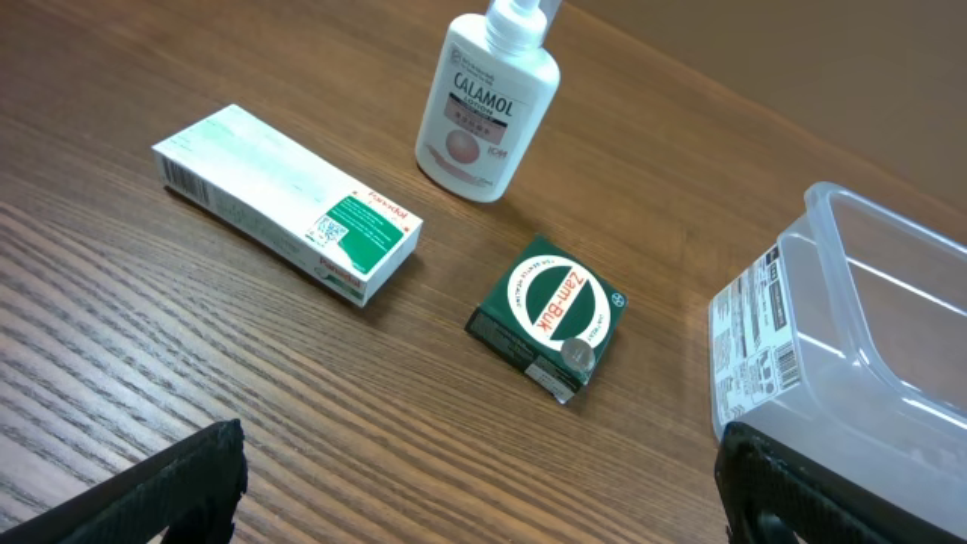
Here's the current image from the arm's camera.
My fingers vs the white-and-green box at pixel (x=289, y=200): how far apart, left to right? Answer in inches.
3.6 inches left
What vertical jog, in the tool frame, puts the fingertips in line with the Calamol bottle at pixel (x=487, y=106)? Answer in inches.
1.5 inches up
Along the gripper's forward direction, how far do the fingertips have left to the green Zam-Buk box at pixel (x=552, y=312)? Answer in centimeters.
About 13.9 centimeters
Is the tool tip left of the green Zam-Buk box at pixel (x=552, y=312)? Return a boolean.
True
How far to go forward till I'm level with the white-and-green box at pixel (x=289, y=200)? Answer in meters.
About 0.149 meters
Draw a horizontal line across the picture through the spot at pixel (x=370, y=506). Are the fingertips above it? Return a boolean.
True
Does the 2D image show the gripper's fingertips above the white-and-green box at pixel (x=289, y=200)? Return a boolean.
False
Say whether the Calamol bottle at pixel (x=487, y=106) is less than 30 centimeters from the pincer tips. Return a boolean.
True
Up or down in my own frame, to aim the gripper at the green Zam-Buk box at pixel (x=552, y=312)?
Down
